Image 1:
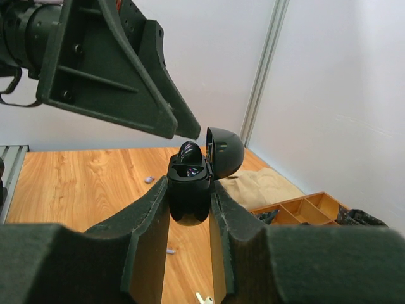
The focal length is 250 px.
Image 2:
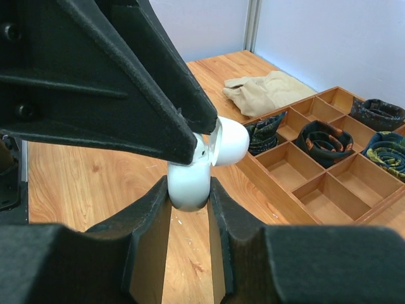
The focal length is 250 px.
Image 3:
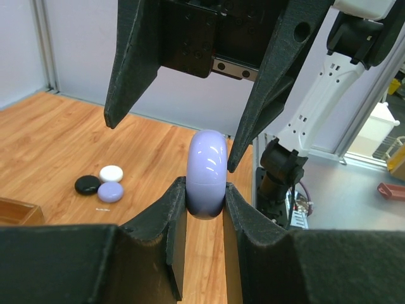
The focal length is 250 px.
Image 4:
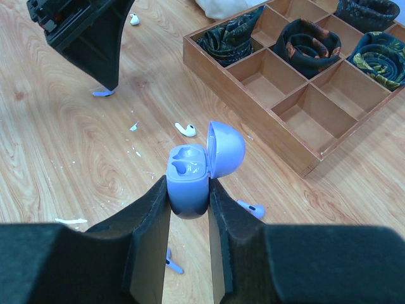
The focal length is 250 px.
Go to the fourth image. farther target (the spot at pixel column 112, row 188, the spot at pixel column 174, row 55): the spot at pixel column 174, row 55
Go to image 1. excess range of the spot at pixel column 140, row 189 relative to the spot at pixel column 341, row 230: 0.56 m
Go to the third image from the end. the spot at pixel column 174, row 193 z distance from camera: 0.11 m
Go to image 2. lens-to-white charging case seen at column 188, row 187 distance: 0.11 m
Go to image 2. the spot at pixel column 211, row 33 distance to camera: 0.81 m
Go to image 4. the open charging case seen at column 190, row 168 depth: 0.12 m
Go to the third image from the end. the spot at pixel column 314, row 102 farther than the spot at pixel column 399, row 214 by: 0.17 m
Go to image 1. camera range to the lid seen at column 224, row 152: 0.11 m
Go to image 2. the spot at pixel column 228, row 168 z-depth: 0.47 m
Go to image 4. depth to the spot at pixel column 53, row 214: 0.27 m
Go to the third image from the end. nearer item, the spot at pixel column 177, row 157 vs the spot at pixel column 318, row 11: the spot at pixel column 177, row 157
